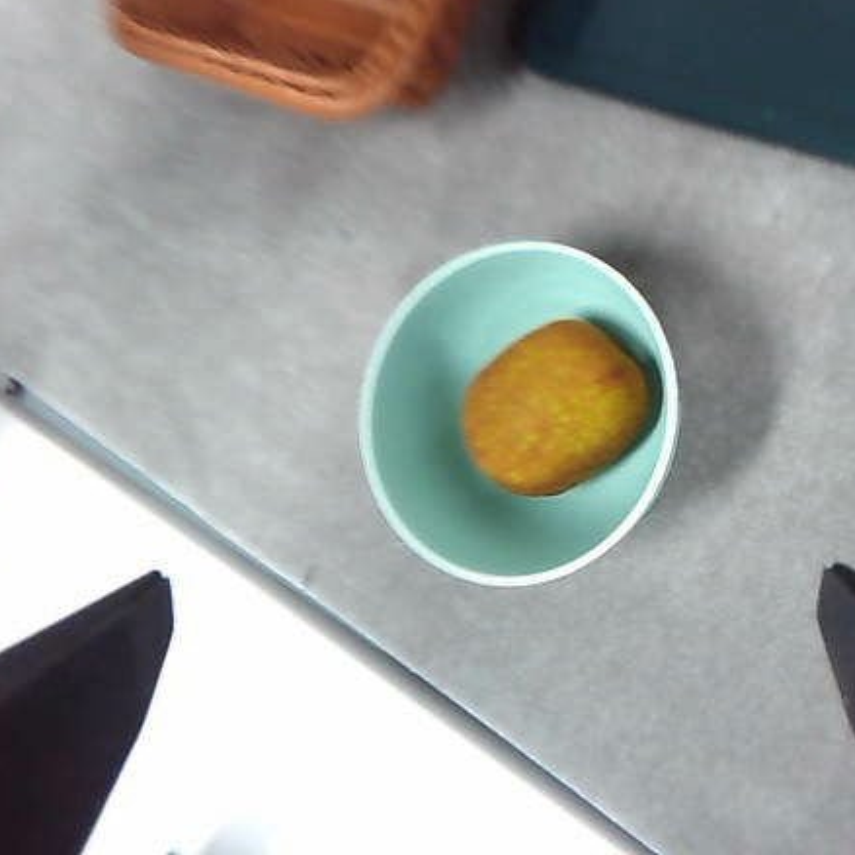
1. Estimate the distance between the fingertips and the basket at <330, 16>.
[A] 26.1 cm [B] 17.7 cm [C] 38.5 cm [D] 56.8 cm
C
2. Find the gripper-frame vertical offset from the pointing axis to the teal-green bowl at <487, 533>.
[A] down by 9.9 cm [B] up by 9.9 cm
A
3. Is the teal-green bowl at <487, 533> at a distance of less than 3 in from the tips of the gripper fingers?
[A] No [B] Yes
A
